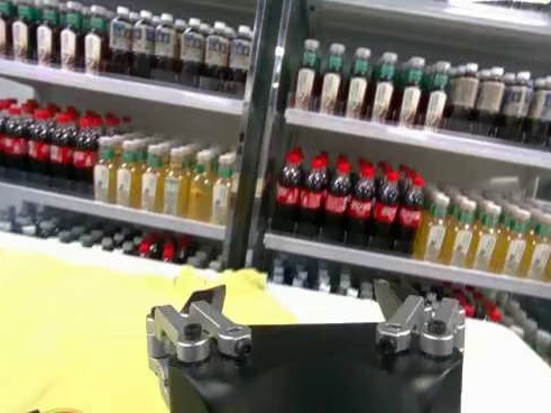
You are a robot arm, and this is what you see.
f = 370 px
Q1. dist point [89, 219] to the shirt at [33, 324]? [cm]
A1. The segment joining point [89, 219] and the shirt at [33, 324] has a length of 106.1 cm.

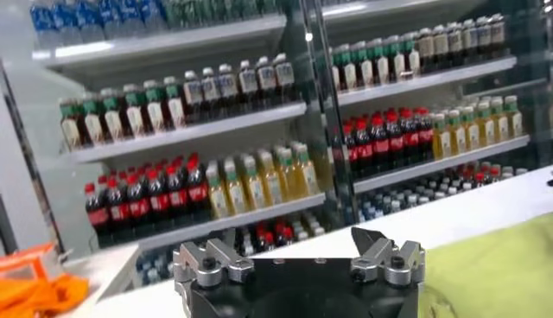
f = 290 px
Q2. dist point [29, 230] to the shirt at [492, 271]? [cm]
A2. The segment joining point [29, 230] and the shirt at [492, 271] has a length of 189.4 cm.

